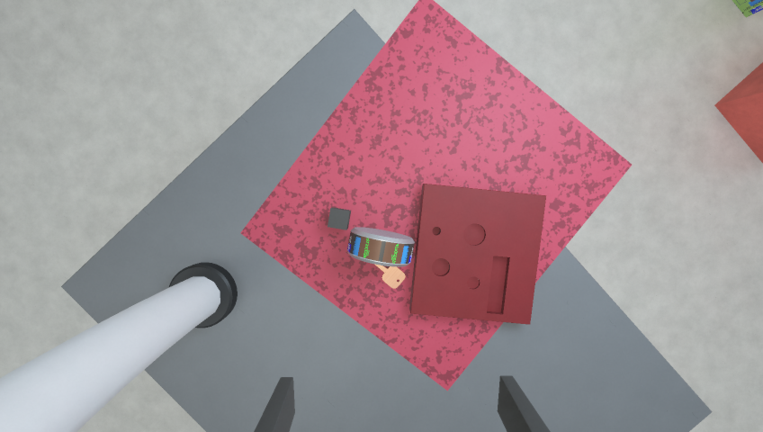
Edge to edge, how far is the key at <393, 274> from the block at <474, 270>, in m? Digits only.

0.01

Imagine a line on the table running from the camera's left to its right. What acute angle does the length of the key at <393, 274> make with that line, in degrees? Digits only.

40

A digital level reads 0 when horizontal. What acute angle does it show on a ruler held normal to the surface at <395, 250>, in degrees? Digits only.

66

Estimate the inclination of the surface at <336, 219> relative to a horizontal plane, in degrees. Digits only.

0

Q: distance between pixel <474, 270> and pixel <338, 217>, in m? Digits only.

0.20

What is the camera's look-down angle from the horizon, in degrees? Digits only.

86

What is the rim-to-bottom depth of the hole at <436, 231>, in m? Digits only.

0.01

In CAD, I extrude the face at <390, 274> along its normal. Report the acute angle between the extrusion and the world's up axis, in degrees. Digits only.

1

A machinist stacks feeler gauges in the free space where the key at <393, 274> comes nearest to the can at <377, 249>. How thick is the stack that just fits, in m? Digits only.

0.01

